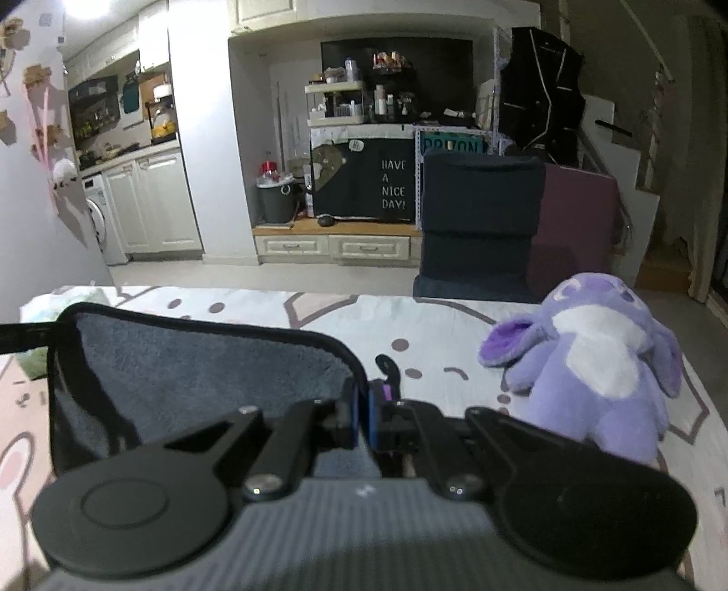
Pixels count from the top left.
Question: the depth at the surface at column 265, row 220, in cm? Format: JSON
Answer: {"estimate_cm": 210.4}

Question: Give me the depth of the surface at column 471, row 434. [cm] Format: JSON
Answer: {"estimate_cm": 8.2}

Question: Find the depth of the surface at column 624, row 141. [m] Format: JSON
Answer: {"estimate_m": 1.314}

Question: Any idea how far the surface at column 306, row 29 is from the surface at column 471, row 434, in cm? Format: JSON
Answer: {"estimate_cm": 211.9}

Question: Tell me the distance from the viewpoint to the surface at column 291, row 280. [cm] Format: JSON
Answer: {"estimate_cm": 197.8}

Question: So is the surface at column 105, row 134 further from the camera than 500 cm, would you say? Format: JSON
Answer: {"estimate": false}

